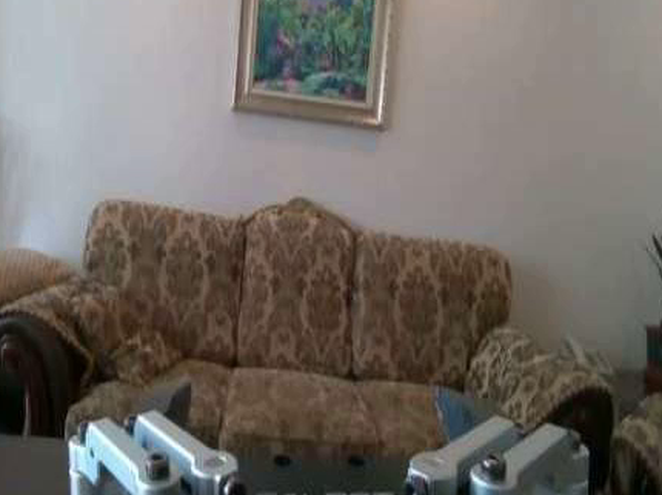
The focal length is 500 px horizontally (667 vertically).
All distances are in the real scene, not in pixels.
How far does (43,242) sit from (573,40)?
9.669ft

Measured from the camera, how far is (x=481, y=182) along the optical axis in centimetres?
278.9

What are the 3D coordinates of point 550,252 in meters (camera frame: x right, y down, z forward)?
(1.188, 0.019, 2.850)

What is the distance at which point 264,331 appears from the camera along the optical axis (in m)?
2.35

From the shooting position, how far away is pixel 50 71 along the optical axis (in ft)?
8.13

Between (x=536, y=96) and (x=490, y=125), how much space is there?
27.4 centimetres

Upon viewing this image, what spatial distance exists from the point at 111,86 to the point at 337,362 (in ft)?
5.18

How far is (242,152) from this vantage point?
263.3 cm

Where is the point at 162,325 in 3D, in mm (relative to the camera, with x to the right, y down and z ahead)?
(-779, 269, 2260)

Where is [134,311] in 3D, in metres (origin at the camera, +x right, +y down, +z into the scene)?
(-0.859, 0.209, 2.126)

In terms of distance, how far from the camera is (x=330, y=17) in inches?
103.56

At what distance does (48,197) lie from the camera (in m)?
2.52

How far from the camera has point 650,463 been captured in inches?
66.42

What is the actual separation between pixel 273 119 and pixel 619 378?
2048 mm

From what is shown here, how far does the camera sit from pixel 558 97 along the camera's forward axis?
2.81m

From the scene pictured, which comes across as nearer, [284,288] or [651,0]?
[284,288]

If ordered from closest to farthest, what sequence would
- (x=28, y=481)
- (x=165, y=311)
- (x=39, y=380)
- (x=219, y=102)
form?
(x=28, y=481) < (x=39, y=380) < (x=165, y=311) < (x=219, y=102)

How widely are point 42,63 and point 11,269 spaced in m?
0.88

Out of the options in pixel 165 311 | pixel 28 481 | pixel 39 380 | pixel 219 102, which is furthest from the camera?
pixel 219 102

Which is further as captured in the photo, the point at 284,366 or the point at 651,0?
the point at 651,0

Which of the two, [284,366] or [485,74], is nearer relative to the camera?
[284,366]

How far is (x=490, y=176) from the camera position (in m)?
2.79

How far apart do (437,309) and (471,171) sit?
0.68 m
